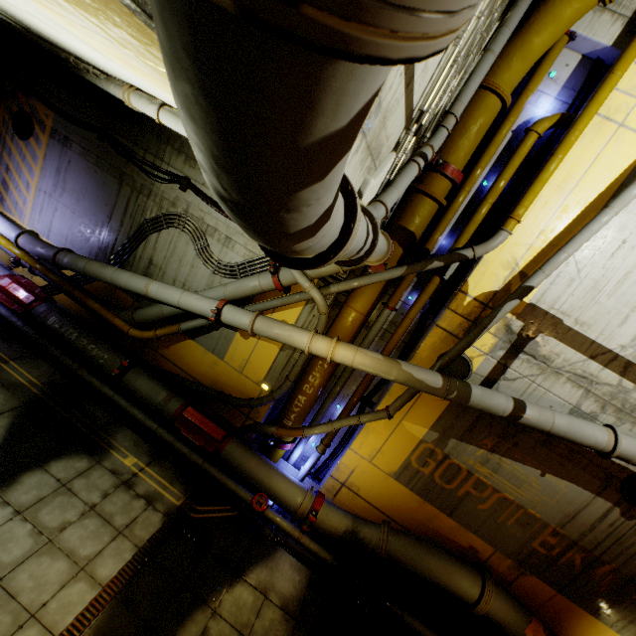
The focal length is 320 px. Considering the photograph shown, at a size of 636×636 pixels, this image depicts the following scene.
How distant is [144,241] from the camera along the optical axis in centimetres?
927

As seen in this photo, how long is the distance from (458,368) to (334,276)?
366 centimetres

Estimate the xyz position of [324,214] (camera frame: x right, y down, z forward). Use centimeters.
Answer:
(2, -40, 123)

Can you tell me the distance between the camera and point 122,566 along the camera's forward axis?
5.62 metres

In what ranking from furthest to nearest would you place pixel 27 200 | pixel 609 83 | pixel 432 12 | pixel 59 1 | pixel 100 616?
pixel 27 200 → pixel 609 83 → pixel 100 616 → pixel 59 1 → pixel 432 12

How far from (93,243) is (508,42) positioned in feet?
37.9

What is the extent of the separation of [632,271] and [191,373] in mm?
10911

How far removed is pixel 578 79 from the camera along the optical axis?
6410 mm

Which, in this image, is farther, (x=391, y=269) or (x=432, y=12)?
(x=391, y=269)

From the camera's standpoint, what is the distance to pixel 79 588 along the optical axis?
512 cm

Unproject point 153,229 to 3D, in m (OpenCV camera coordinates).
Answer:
(-4.68, -2.53, 9.05)

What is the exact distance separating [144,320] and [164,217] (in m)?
2.94

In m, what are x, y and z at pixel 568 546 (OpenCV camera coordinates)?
(5.92, 5.38, 7.51)

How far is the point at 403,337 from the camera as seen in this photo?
26.8 ft

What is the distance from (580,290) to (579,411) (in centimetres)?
267

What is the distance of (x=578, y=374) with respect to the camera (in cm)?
687

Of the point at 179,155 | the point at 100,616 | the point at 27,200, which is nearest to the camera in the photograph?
the point at 100,616

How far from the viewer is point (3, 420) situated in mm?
6750

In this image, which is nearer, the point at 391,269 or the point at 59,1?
the point at 59,1

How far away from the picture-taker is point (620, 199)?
18.9ft

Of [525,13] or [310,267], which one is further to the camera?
[525,13]

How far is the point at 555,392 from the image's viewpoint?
705 centimetres

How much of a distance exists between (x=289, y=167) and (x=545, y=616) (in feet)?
39.6
